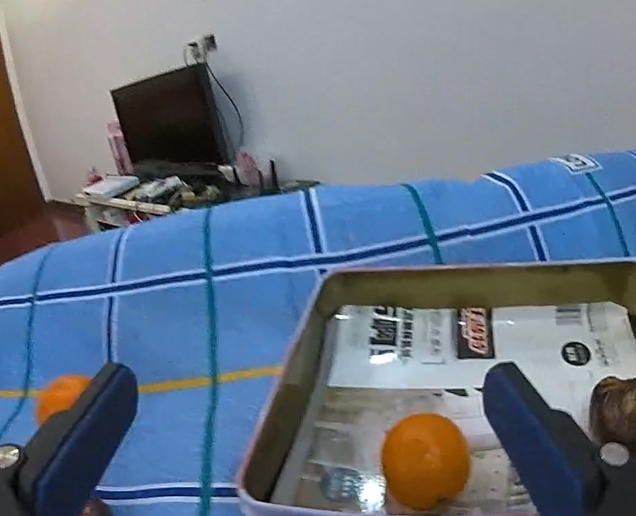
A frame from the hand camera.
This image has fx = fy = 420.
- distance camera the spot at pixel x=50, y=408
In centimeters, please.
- 19.0 cm
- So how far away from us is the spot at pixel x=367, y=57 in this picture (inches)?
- 49.0 in
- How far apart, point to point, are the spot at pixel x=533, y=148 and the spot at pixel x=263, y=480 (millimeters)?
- 1206 mm
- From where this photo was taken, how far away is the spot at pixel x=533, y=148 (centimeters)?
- 107.8 cm
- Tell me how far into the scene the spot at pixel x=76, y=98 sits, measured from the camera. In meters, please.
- 2.470 m
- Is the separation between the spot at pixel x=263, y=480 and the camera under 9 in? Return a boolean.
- true
